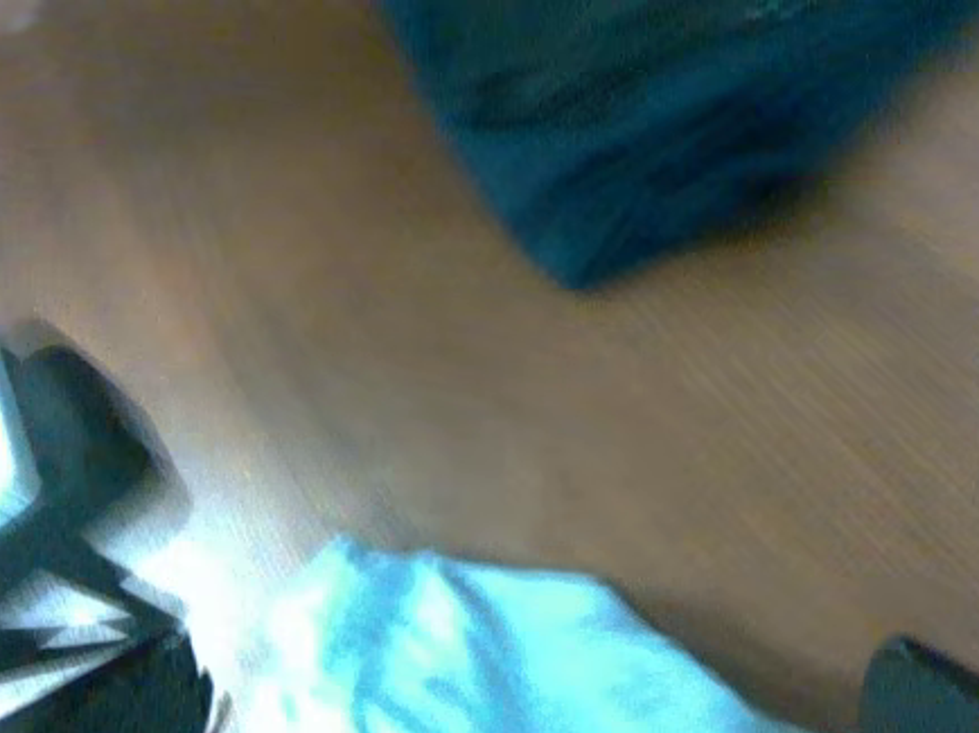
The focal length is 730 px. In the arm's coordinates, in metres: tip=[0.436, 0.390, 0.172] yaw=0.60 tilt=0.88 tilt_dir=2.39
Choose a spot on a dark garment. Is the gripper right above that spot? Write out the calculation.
Dark garment: pixel (637, 113)
Going straight down, the gripper lands at: (663, 713)
Gap right in the image: about 0.008 m (as if seen from straight overhead; perspective puts the point's pixel left of the landing spot)
Gap up in the image: about 0.236 m
Image right, in the arm's axes = (cos(yaw), sin(yaw)) = (cos(0.60), sin(0.60)) = (0.825, 0.565)
Image up, in the arm's axes = (-sin(yaw), cos(yaw)) = (-0.565, 0.825)
Move = gap right * image right + gap up * image up = 0.008 * (0.825, 0.565) + 0.236 * (-0.565, 0.825) = (-0.127, 0.199) m
Target = tip + move = (0.436, 0.390) + (-0.127, 0.199) = (0.309, 0.589) m
Distance to move = sqrt((-0.127)^2 + 0.199^2) = 0.236 m
Lined up (within 0.02 m)? 0.236 >= 0.02, so no
